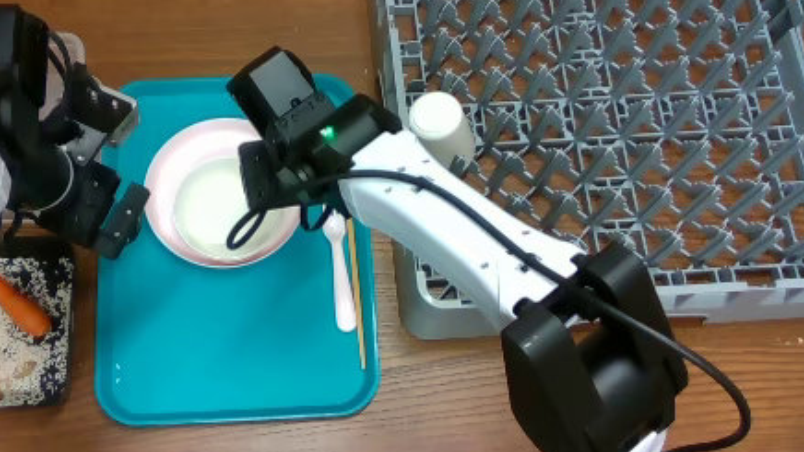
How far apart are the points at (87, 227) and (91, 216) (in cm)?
0.9
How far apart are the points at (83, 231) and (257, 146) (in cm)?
19.2
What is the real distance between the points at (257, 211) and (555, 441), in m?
0.36
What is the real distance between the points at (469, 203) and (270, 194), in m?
0.28
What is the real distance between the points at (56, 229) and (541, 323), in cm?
39.0
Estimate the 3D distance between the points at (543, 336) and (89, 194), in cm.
37.9
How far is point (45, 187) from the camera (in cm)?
62.9
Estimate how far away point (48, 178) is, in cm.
62.7
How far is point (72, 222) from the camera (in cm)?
67.5
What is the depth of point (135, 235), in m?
0.75
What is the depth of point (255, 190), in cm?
78.4
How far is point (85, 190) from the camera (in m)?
0.68
